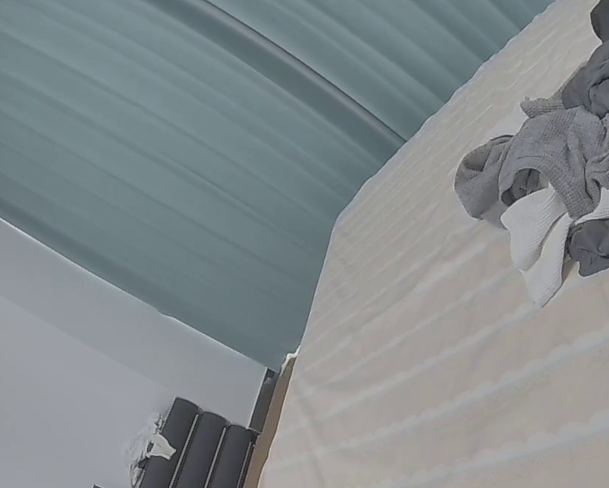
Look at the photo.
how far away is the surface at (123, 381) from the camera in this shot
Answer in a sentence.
Along the camera's viewing axis, the surface at (123, 381) is 6.6 feet out.
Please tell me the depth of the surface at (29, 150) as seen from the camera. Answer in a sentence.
From the viewpoint of this photo, the surface at (29, 150) is 6.0 feet away.
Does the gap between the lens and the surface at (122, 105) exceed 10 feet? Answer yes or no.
no
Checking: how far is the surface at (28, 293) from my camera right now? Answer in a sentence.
The surface at (28, 293) is at a depth of 6.6 feet.
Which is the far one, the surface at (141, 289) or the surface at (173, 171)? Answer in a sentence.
Depth comparison of the surface at (141, 289) and the surface at (173, 171): the farther is the surface at (141, 289).
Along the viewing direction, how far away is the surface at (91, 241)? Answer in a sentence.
The z-distance from the camera to the surface at (91, 241) is 6.9 feet.
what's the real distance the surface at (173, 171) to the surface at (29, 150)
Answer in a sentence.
A straight line from the surface at (173, 171) to the surface at (29, 150) would be 2.8 feet long.
